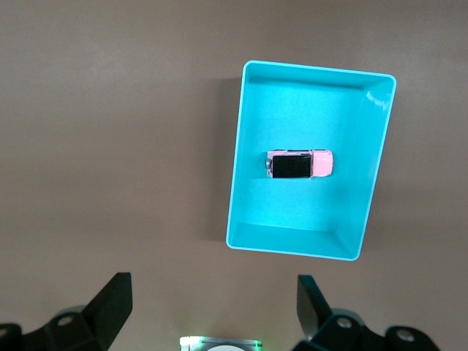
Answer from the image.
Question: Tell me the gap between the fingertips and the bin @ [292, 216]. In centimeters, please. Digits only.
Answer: 44.7

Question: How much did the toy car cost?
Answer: The photo doesn't show what the toy car cost, so I can't tell.

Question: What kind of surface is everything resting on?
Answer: A plain, brownish-grey flat surface

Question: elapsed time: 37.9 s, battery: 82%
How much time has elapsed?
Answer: 37.9 seconds

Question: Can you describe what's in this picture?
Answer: A small pink and black toy car sits in a bright blue rectangular tray on a plain brownish surface, with dark gripper parts at the bottom edge.

